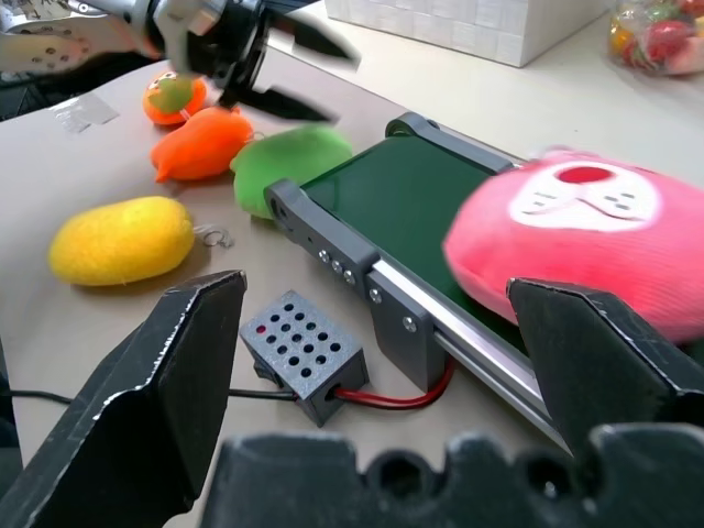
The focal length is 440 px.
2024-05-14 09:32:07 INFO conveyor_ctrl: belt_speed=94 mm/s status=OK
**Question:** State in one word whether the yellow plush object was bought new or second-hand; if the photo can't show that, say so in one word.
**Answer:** Unknown

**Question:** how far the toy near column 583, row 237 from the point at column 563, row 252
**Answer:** roughly 0.3 inches

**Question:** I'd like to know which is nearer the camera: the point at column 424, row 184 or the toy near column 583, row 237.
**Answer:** the toy near column 583, row 237

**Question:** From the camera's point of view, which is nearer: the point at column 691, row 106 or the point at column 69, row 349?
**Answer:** the point at column 69, row 349

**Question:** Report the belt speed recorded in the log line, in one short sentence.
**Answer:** The recorded belt speed is 94 mm/s.

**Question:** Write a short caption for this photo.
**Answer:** Plush toys around a small conveyor belt

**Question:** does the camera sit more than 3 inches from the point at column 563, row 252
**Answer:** yes

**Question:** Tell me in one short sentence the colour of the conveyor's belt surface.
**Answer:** The belt surface is dark green.

